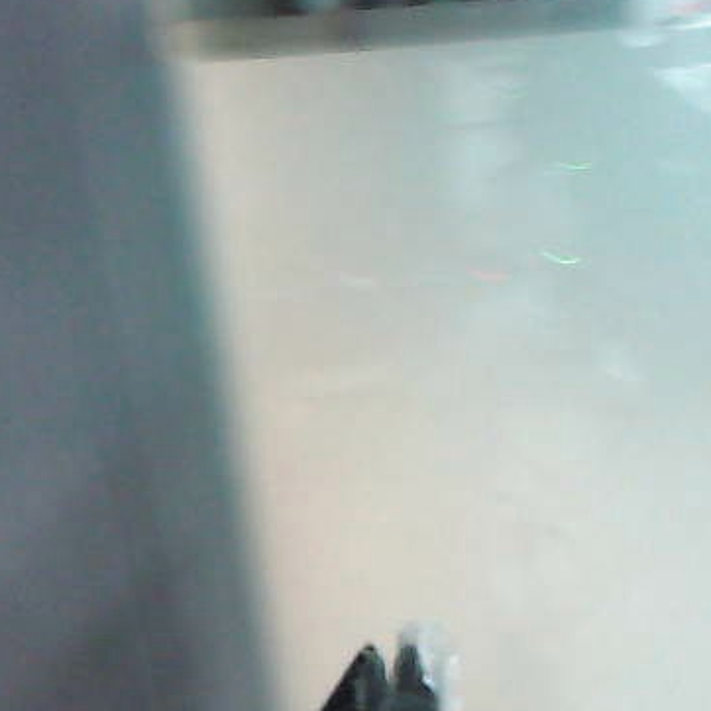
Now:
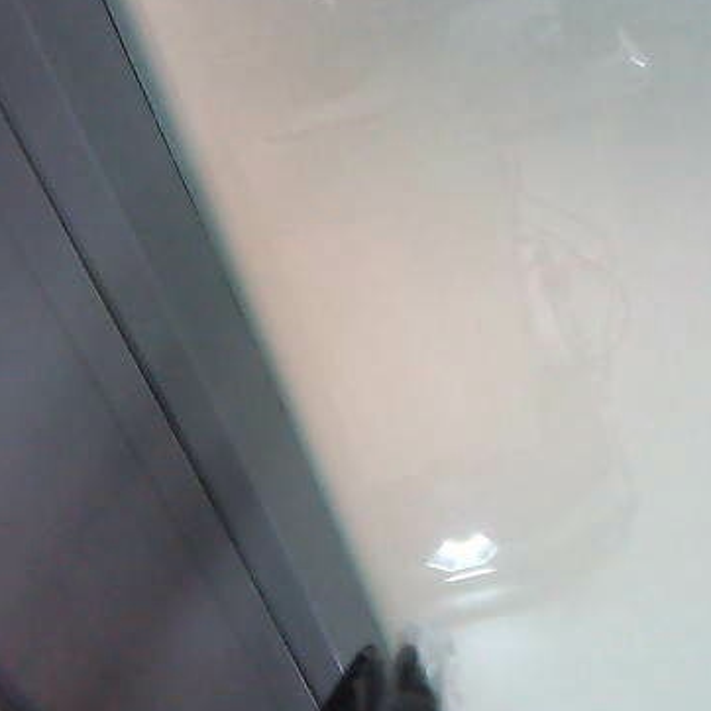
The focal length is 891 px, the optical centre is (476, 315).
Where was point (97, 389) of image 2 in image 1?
[120, 658]
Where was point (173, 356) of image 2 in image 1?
[199, 640]
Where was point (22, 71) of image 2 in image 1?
[141, 401]
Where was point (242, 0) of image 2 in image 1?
[325, 366]
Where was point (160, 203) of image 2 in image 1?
[221, 509]
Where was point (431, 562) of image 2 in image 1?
out of view
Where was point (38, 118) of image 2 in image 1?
[142, 437]
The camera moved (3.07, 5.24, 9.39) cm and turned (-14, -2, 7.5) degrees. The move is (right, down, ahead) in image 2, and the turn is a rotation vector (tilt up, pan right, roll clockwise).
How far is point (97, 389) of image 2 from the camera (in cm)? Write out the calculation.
Same point in image 1: (120, 658)
Lens distortion: small
With the camera's turn undone = (120, 658) rotated by (14, 2, -7.5) degrees = (208, 461)
Disparity in x = 208 - 97 = 111 px
Pixels from centre = 208 - 476 = -268 px
Depth = (focal length × move right - pixels from centre × move ahead) / disparity = (891 × 3.07 - (-268) × 9.39) / 111 = (2735.37 - (-2516.52)) / 111 = 5251.89 / 111 = 47.3 cm
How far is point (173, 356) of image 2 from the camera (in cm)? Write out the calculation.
Same point in image 1: (199, 640)
Lens distortion: small
With the camera's turn undone = (199, 640) rotated by (14, 2, -7.5) degrees = (276, 436)
Disparity in x = 276 - 173 = 103 px
Pixels from centre = 276 - 476 = -200 px
Depth = (focal length × move right - pixels from centre × move ahead) / disparity = (891 × 3.07 - (-200) × 9.39) / 103 = (2735.37 - (-1878)) / 103 = 4613.37 / 103 = 44.8 cm
